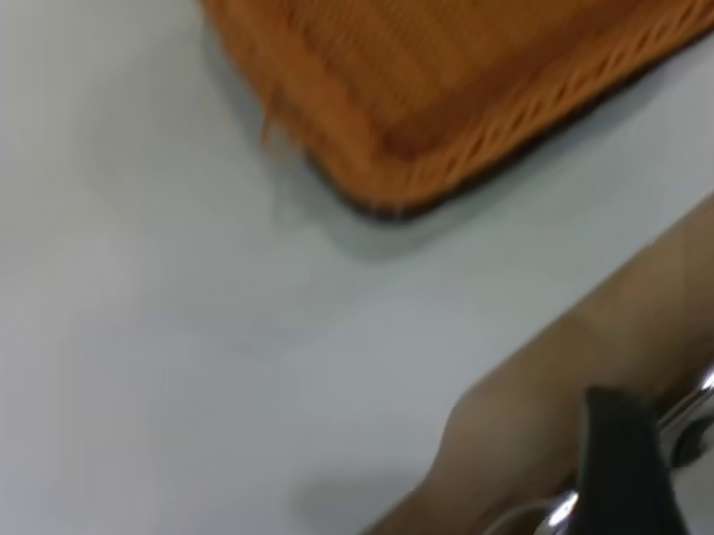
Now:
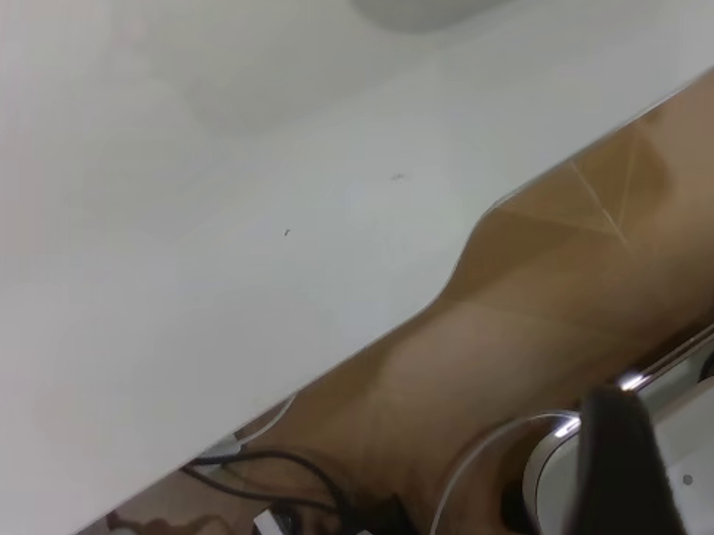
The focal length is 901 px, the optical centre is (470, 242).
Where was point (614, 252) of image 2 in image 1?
[588, 329]
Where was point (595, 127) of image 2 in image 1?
[541, 313]
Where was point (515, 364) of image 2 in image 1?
[508, 446]
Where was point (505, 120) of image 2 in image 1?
[468, 315]
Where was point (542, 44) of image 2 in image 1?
[491, 250]
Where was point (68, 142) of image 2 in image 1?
[115, 380]
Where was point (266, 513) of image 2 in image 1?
out of view
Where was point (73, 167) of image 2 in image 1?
[121, 401]
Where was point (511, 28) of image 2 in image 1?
[465, 239]
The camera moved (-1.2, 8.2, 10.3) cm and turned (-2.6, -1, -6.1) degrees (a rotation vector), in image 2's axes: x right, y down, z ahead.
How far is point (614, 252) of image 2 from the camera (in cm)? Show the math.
Match in image 1: (588, 329)
Lens distortion: small
Without the rotation = (588, 329) rotated by (2.6, 1, 6.1) degrees = (596, 301)
Parallax in y = 301 - 252 = 49 px
Pixels from centre = 301 - 242 = 59 px
Depth = (focal length * move down - pixels from centre * move ahead) / parallax = (901 * 8.2 - 59 * 10.3) / 49 = (7388.2 - 607.7) / 49 = 6780.5 / 49 = 138.4 cm
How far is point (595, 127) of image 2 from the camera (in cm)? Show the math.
Match in image 1: (541, 313)
Lens distortion: small
Without the rotation = (541, 313) rotated by (2.6, 1, 6.1) degrees = (551, 280)
Parallax in y = 280 - 127 = 153 px
Pixels from centre = 280 - 242 = 38 px
Depth = (focal length * move down - pixels from centre * move ahead) / parallax = (901 * 8.2 - 38 * 10.3) / 153 = (7388.2 - 391.4) / 153 = 6996.8 / 153 = 45.7 cm
